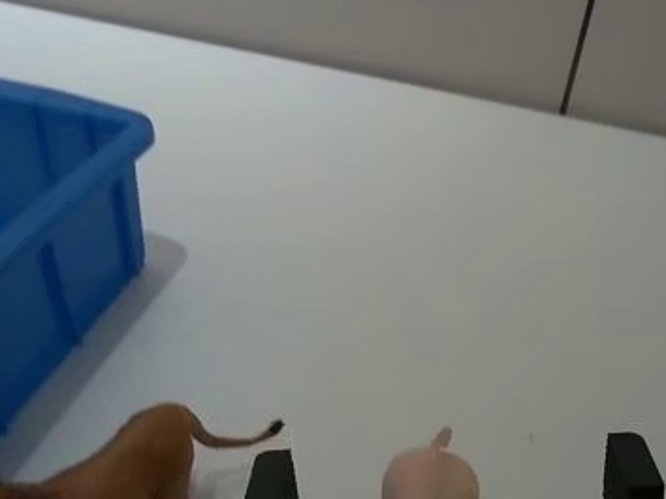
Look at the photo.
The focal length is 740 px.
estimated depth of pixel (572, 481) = 10.6 inches
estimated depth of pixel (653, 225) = 15.7 inches
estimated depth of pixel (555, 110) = 20.1 inches
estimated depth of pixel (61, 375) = 12.0 inches
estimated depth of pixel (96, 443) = 11.0 inches
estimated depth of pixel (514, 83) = 20.1 inches
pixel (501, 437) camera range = 11.3 inches
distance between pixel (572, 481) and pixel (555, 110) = 12.3 inches
